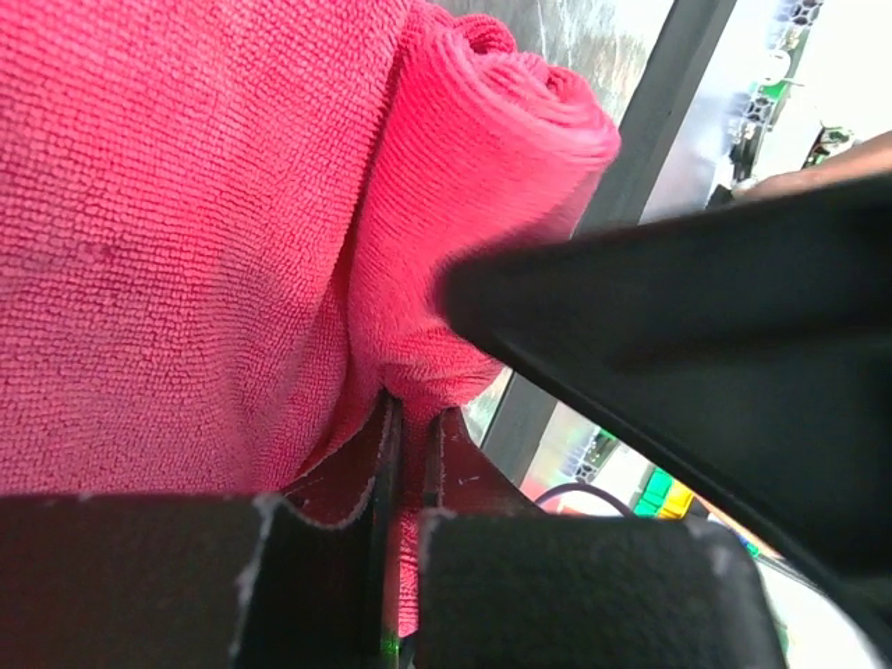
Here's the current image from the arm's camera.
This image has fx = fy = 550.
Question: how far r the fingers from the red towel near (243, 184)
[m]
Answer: 0.080 m

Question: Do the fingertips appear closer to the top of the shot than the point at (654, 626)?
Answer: yes

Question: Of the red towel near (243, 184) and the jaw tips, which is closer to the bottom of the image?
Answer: the jaw tips

